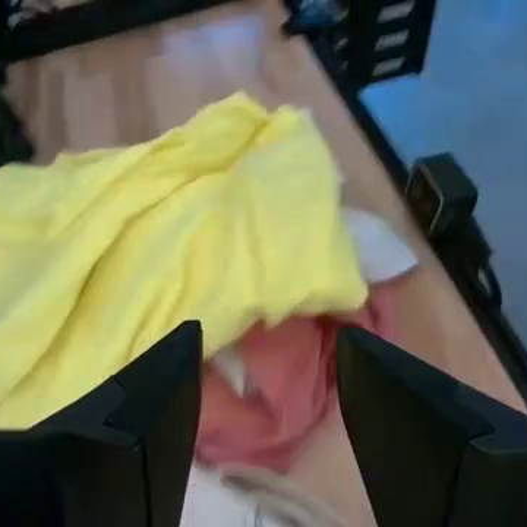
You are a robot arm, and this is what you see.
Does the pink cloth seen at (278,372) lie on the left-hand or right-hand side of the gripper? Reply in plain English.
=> Aligning the TCP with the pink cloth seen at (278,372) requires a shift to the right.
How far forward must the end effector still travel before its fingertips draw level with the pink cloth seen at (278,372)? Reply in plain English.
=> The remaining forward travel before the fingers are even with the pink cloth seen at (278,372) is 0.156 metres.
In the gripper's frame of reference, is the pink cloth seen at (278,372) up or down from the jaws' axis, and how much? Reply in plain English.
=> In the gripper's own frame, the vertical correction needed to align with the pink cloth seen at (278,372) is 0.104 metres down.
